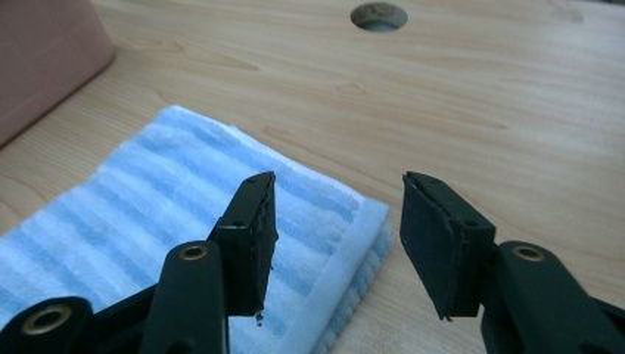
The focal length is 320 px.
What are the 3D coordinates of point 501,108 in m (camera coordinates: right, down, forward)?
(0.124, -0.044, 0.207)

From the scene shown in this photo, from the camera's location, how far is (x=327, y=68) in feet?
0.783

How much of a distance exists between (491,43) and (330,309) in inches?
9.40

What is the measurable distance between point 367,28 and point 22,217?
0.271 m

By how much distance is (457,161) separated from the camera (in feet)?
0.605

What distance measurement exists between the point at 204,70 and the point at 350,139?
130mm

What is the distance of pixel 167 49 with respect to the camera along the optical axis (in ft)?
0.863

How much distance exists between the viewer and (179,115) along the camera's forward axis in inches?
7.31

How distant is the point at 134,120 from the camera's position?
216mm

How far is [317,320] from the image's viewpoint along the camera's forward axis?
121mm

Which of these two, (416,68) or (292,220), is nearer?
(292,220)

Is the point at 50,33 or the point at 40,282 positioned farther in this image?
the point at 50,33

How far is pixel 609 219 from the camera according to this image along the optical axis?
0.525 ft

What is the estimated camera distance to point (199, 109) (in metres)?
0.219

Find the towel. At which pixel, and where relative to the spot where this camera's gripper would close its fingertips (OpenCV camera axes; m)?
(133, 214), offset (-0.095, 0.012, 0.042)

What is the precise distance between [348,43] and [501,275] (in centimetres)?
23.0

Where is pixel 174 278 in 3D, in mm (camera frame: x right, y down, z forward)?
(-26, 19, 61)

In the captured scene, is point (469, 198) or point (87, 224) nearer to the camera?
point (87, 224)
